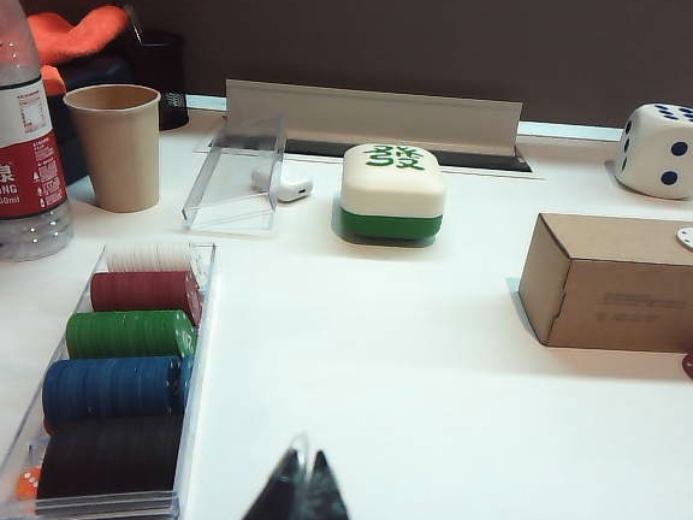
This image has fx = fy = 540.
At what distance from the camera does the point at [410, 175] appear?
1. 25.4 cm 2. 75.9 cm 3. 44.0 cm
3. 44.0 cm
At what distance from the camera does the point at [201, 343] appear?
1. 70.3 cm 2. 32.2 cm
2. 32.2 cm
At what distance from the camera does the point at [45, 277] appear?
1. 61.9 cm 2. 97.5 cm 3. 39.4 cm 4. 25.0 cm
3. 39.4 cm
At what distance from the camera does the point at [347, 13] appear?
1. 66.6 cm 2. 40.3 cm
1. 66.6 cm
